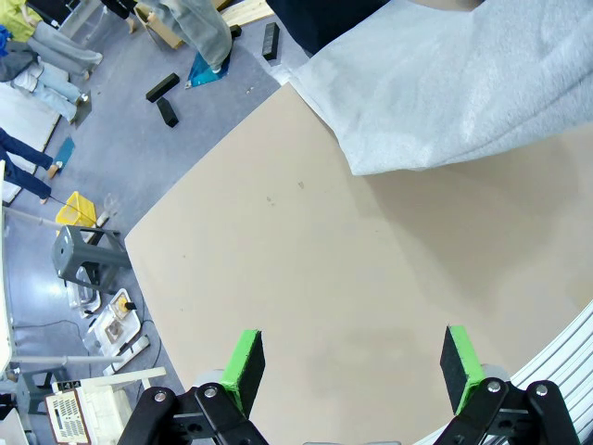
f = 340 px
Of the point at (26,115) and the point at (344,383), the more remote from the camera is the point at (26,115).
Taking depth into account, the tabletop at (306,269) and the point at (382,355) are 0.16 m apart.
The point at (31,313) sits deeper in the scene than the tabletop at (306,269), by 2.01 m.
The point at (218,147) appears at a camera distance of 0.60 m.
From the viewpoint of this photo, the point at (262,58) is 1.82 m away.
distance from the point at (27,182) to the point at (262,58) is roughly 2.42 m
Of the point at (27,182) and the point at (382,355), the one farther from the camera is the point at (27,182).
